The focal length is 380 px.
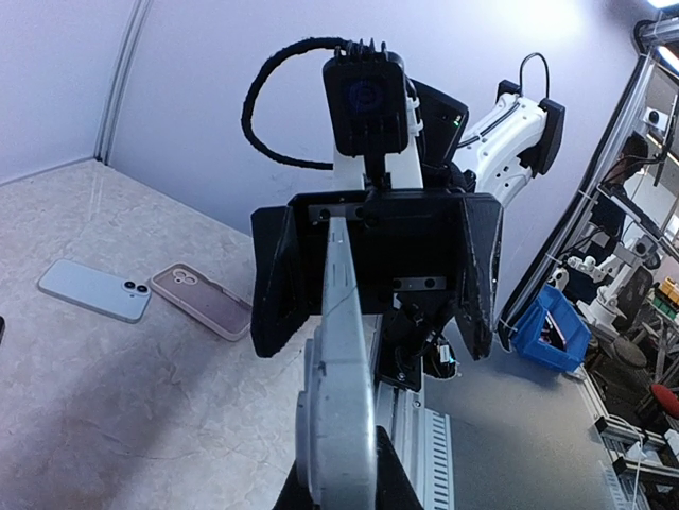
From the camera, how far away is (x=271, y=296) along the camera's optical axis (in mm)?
147

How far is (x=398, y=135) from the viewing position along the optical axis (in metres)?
0.17

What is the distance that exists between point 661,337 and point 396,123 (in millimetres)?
3912

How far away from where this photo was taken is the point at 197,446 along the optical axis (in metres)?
0.30

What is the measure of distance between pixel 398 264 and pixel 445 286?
0.03m

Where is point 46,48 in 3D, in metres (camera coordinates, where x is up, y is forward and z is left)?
(0.377, 0.458, 0.536)

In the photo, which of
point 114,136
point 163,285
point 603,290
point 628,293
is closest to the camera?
point 163,285

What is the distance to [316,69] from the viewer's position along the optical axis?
64.9cm

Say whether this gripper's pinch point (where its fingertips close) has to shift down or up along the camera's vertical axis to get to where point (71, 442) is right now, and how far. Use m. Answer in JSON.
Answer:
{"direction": "down", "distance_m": 0.111}

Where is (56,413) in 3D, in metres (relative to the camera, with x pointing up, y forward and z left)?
(-0.144, 0.252, 0.259)

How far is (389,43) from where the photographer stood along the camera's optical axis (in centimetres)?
61.0

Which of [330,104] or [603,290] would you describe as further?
[603,290]

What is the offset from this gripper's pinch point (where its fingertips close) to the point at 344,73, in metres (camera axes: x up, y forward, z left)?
(0.128, 0.054, 0.000)

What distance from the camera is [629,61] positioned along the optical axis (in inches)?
20.50

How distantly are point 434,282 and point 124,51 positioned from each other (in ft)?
2.80

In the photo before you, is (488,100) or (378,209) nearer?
(378,209)

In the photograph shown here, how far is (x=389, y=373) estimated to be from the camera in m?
0.50

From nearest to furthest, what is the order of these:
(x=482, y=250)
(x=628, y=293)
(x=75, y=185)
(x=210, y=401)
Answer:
(x=482, y=250) → (x=210, y=401) → (x=75, y=185) → (x=628, y=293)

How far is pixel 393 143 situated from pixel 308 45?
7.4cm

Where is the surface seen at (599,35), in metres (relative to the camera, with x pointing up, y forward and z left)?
(0.429, 0.519, -0.506)

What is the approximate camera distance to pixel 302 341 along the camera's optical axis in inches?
19.91

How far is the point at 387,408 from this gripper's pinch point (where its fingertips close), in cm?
39.1

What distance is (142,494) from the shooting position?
235mm

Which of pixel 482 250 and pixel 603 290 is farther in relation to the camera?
pixel 603 290

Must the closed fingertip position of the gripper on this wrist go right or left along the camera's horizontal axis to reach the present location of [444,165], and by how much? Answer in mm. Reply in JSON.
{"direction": "right", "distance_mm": 75}

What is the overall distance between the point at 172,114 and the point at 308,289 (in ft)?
2.33

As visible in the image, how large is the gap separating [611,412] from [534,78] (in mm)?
2665
